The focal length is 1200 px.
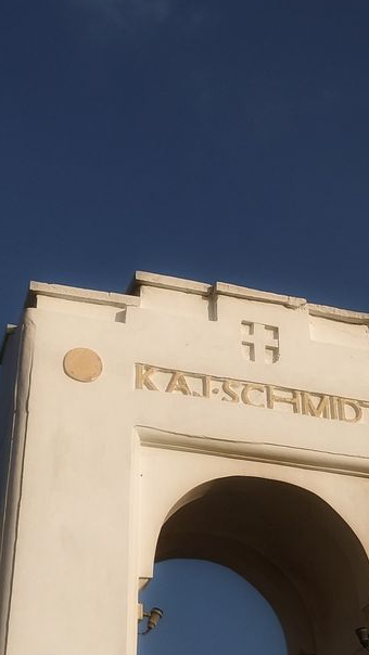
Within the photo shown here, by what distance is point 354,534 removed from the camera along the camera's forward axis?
13.1m

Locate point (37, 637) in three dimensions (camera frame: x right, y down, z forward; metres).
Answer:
(-1.37, 2.89, 11.08)

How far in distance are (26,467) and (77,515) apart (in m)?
0.70

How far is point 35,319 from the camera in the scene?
12978 mm

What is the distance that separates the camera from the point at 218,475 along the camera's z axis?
1295 cm

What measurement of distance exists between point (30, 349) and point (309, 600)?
519 cm

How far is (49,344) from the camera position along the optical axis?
1287 centimetres

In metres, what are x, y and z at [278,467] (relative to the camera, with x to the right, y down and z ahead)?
(1.05, 1.57, 13.24)

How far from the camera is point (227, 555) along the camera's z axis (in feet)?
51.1

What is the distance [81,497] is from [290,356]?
322 centimetres

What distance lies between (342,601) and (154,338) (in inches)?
156

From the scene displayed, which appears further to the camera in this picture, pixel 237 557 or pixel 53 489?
pixel 237 557

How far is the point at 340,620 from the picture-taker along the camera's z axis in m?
14.3

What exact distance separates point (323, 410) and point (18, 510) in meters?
3.83

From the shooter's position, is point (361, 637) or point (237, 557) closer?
point (361, 637)

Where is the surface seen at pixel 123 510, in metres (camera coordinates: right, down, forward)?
(-0.62, 1.85, 12.05)

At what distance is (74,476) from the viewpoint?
39.6ft

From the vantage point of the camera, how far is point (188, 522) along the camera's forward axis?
581 inches

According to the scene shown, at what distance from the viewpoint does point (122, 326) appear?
1330 centimetres

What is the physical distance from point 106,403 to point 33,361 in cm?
89
